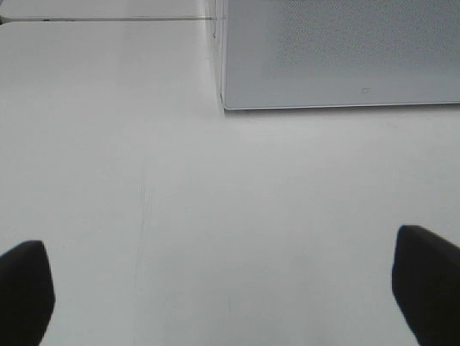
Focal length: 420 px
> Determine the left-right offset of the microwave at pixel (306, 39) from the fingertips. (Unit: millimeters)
Right by 94 millimeters.
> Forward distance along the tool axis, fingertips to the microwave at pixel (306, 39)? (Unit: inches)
~14.8 inches.
